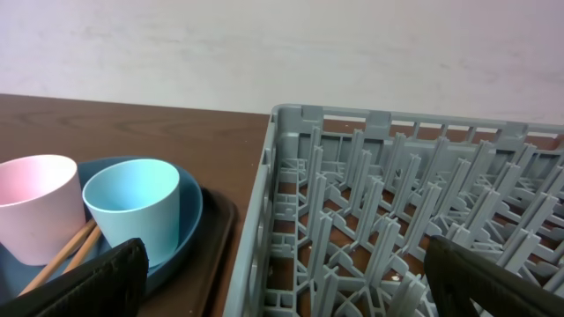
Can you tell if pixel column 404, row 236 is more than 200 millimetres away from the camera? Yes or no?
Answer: yes
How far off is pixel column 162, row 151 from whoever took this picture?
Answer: 467 millimetres
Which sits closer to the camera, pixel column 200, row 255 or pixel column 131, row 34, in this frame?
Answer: pixel column 200, row 255
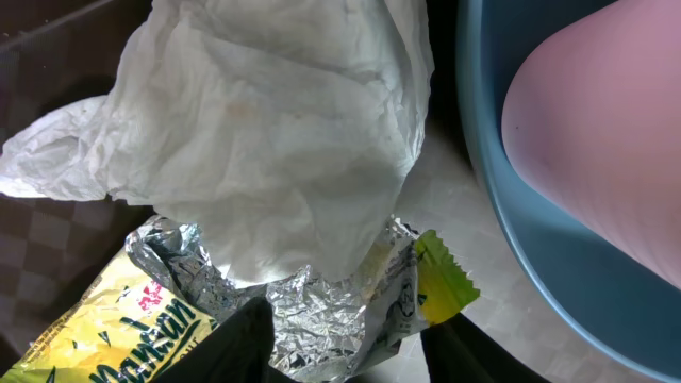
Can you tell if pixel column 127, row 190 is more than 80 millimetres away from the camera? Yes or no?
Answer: yes
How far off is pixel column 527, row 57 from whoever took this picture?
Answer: 108 millimetres
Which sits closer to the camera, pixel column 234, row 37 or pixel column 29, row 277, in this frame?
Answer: pixel column 234, row 37
